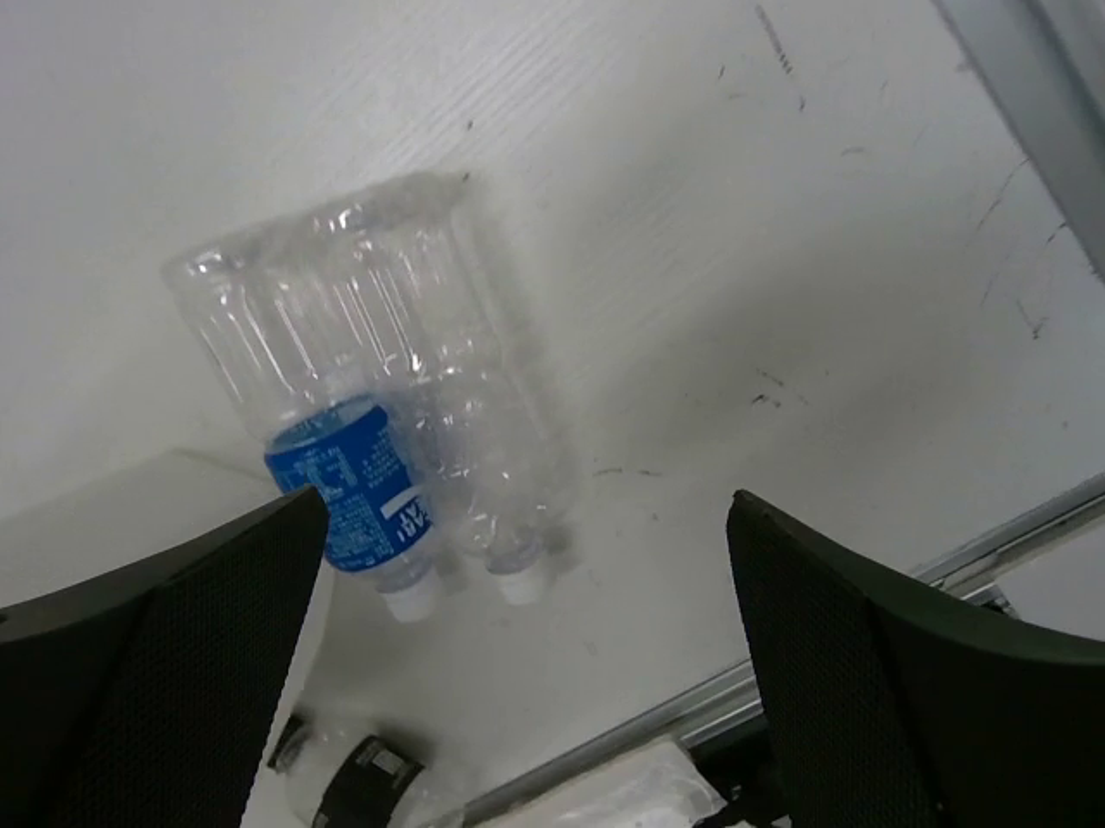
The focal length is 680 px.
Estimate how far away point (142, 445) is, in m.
0.387
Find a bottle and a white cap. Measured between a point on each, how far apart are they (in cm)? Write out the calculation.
Bottle: pixel (347, 780), depth ≈ 40.1 cm
White cap: pixel (524, 587), depth ≈ 37.7 cm
Gap in the image plane ≈ 16.2 cm
Depth gap = 40.1 - 37.7 = 2.4 cm
Straight-line distance = √(gap in the image plane² + depth gap²) = √(16.2² + 2.4²) = 16.4 cm
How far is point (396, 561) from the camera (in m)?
0.344
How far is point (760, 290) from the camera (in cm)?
31.4
